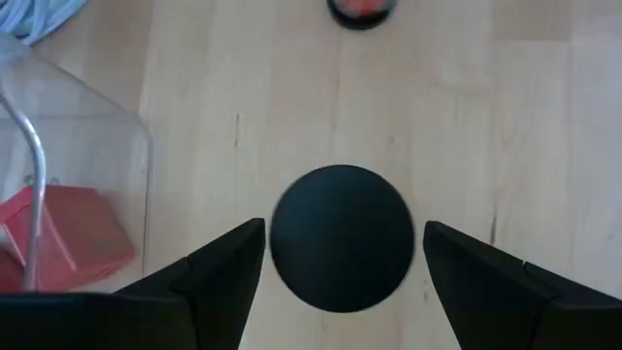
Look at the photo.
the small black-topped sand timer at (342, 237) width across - 4.4 cm.
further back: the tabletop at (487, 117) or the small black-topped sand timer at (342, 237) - The tabletop.
